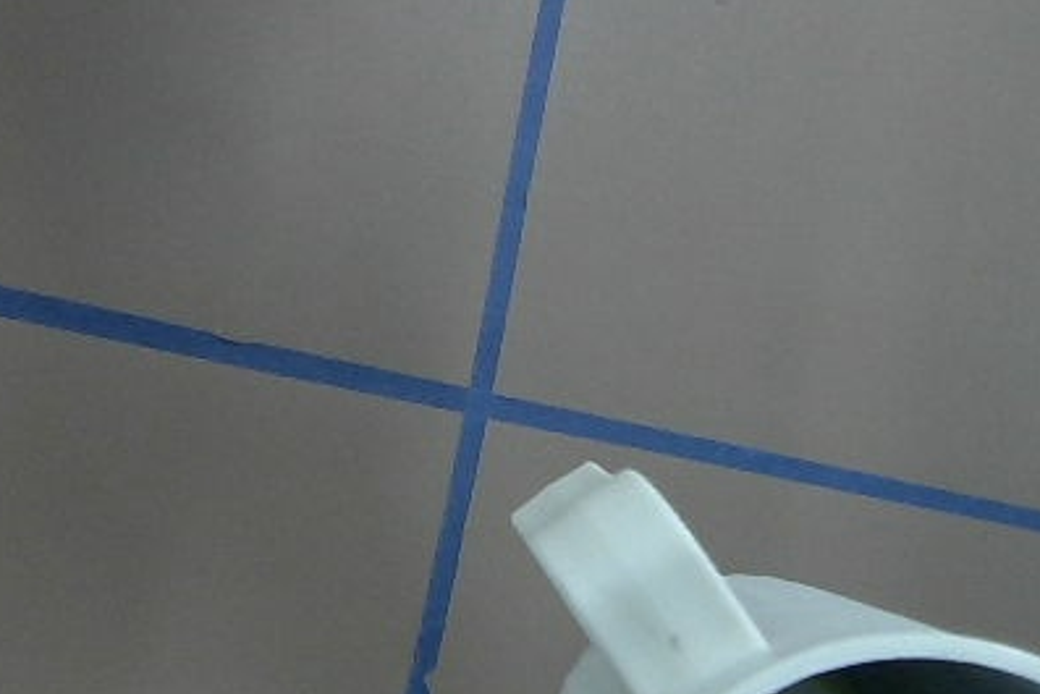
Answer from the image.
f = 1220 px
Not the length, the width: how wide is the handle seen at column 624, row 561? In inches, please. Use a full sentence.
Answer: From the image, the width of the handle seen at column 624, row 561 is estimated at 0.9 inches.
